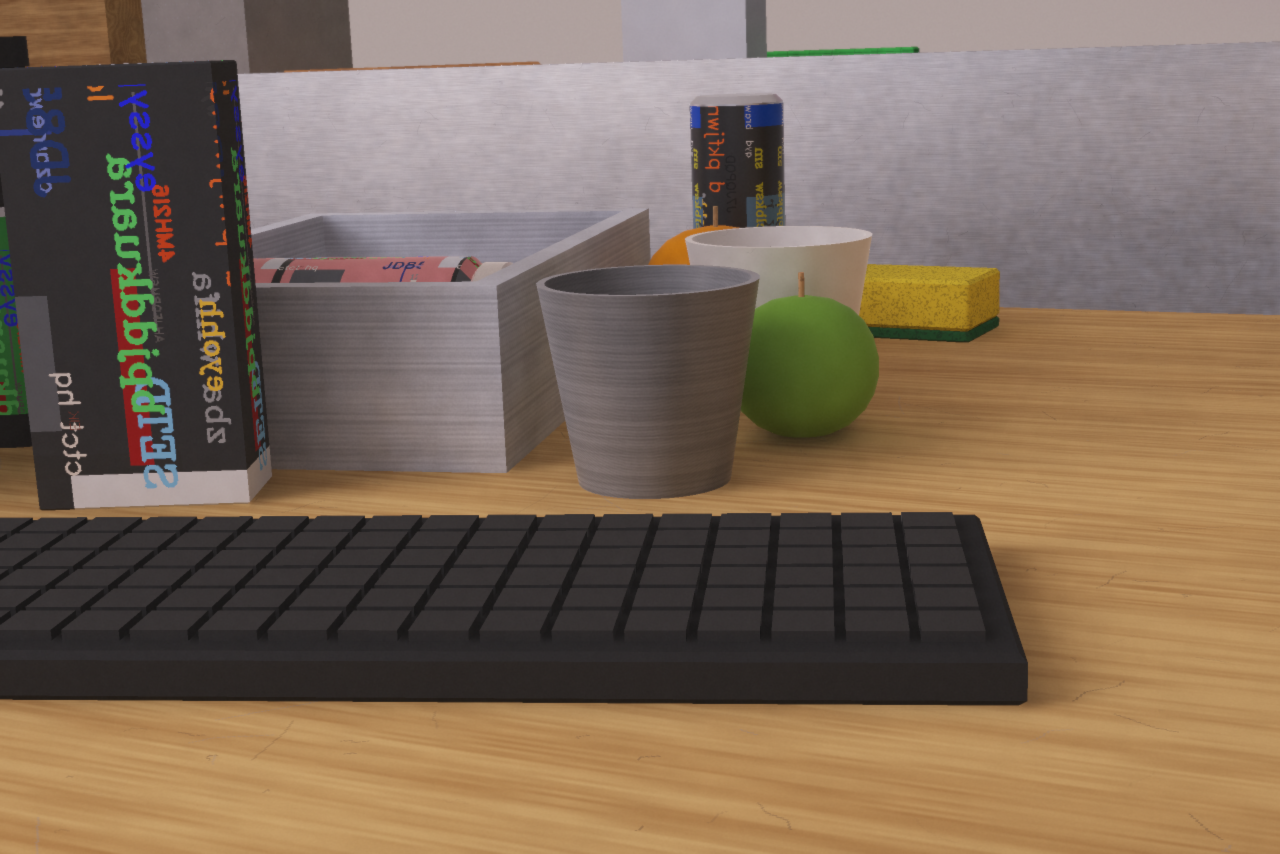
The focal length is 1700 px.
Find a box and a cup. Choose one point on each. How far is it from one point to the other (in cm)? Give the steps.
Box: pixel (134, 283), depth ≈ 62.5 cm
Cup: pixel (651, 373), depth ≈ 61.1 cm
Difference across the image ≈ 19.3 cm
Depth difference = 62.5 - 61.1 = 1.4 cm
Straight-line distance = √(difference across the image² + depth difference²) = √(19.3² + 1.4²) = 19.4 cm
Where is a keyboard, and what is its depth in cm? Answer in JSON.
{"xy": [509, 609], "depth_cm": 46.2}
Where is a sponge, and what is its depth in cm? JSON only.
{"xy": [930, 302], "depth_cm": 92.6}
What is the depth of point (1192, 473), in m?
0.639
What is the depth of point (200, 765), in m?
0.407
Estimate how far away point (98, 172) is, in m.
0.616
